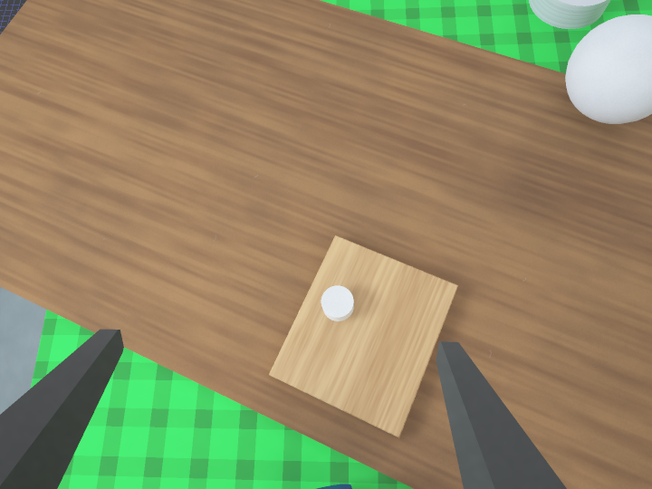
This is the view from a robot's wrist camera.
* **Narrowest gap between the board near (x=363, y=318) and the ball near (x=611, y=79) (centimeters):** 12.2
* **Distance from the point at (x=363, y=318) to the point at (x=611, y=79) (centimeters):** 17.7
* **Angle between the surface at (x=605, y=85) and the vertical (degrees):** 26
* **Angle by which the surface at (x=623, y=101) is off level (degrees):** 74
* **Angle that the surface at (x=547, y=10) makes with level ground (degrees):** 90
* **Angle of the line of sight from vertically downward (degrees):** 19
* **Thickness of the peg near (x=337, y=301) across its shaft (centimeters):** 1.6
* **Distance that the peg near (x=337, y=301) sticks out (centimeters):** 1.1
